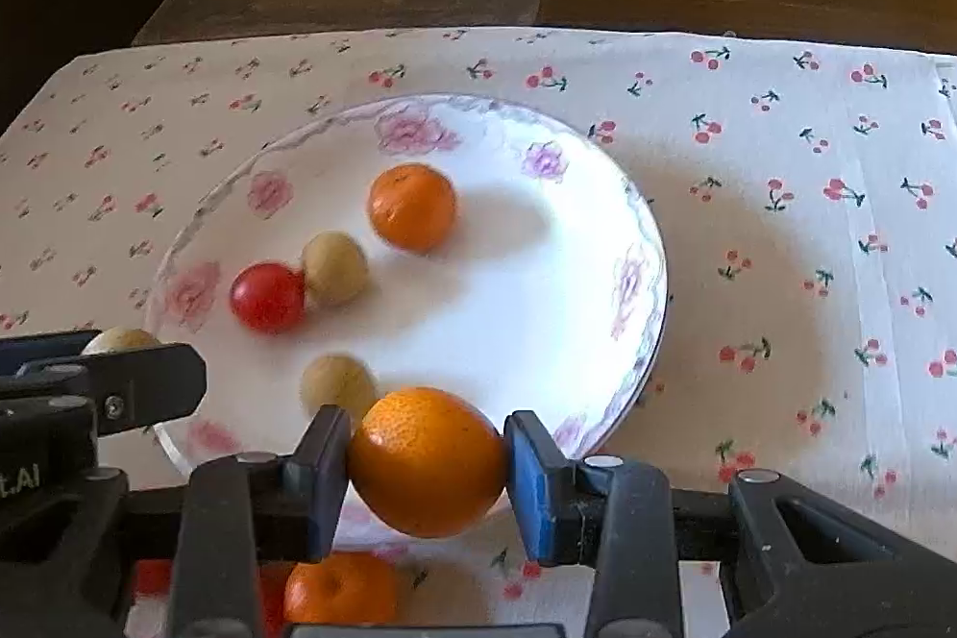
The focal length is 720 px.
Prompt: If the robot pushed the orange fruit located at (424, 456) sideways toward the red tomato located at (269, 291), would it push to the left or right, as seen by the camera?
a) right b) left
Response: b)

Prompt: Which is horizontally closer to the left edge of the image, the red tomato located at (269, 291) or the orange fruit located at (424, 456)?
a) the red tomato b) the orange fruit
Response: a)

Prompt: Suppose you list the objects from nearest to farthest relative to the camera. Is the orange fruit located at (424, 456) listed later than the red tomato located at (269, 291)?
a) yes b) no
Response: b)

